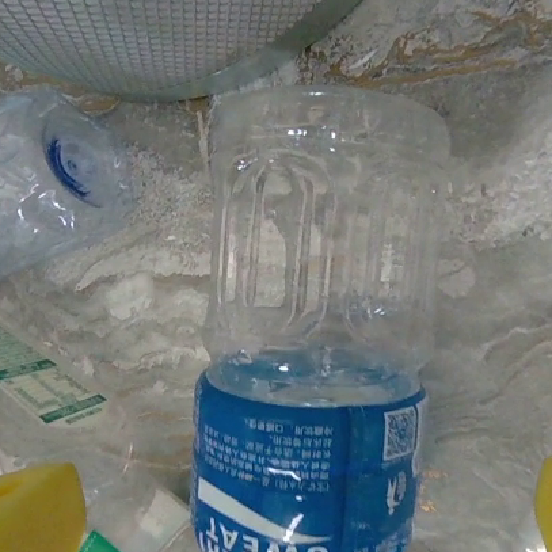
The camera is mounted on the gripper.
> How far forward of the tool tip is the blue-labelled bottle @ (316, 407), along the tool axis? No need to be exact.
About 3 centimetres.
